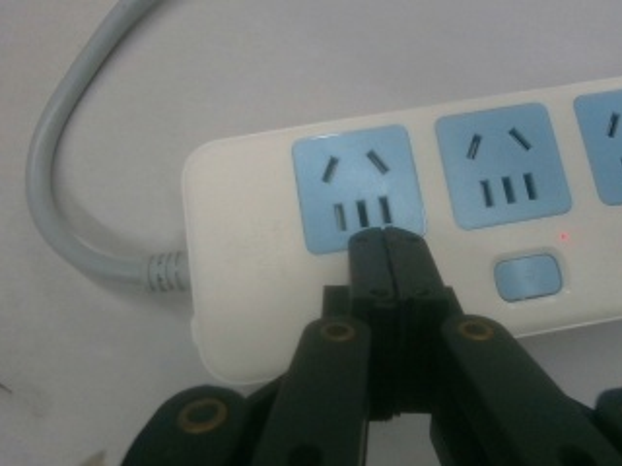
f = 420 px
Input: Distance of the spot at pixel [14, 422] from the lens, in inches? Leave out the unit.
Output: 5.8
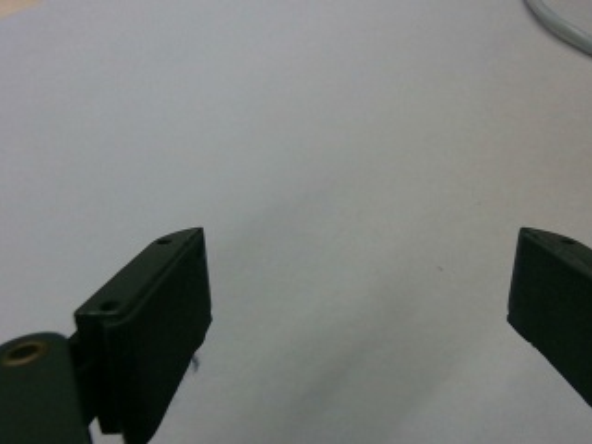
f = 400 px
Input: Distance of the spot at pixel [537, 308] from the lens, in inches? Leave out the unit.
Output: 3.4
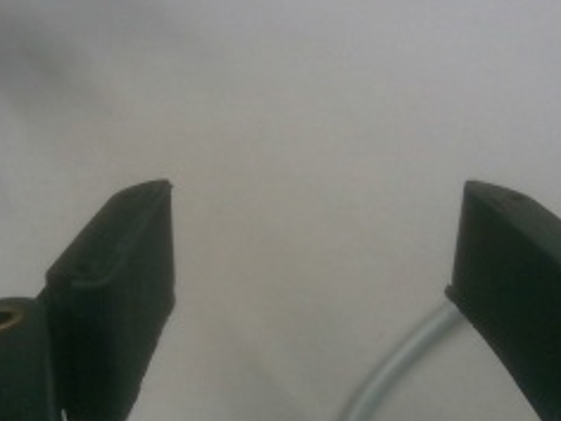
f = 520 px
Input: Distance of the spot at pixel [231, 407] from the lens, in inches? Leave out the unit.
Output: 6.6
